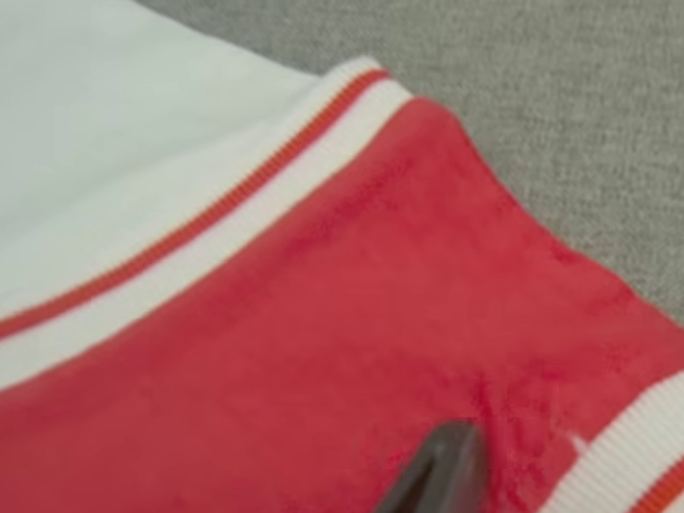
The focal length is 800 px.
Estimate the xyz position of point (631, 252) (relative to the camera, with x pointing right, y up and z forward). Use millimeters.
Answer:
(43, 2, 118)

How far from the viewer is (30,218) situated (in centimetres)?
14.5

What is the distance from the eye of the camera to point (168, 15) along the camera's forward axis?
174 mm

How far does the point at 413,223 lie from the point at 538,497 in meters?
0.05

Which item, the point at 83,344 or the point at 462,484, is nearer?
the point at 462,484

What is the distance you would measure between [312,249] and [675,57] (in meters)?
0.07

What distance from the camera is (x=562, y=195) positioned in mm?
128

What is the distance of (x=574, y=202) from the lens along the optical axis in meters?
0.13

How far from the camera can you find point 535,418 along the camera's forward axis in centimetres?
10.0

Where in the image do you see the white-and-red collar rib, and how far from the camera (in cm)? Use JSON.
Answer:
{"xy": [611, 508], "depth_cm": 8.9}

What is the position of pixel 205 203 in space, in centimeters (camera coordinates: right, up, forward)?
(-1.9, 0.7, 13.6)

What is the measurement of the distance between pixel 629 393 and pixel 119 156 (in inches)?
3.65

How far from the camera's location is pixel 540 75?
0.469ft

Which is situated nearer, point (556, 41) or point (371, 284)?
point (371, 284)

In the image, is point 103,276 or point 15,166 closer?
point 103,276

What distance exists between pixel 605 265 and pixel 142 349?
0.219 ft

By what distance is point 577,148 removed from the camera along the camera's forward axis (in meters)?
0.13

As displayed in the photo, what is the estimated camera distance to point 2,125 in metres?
0.16
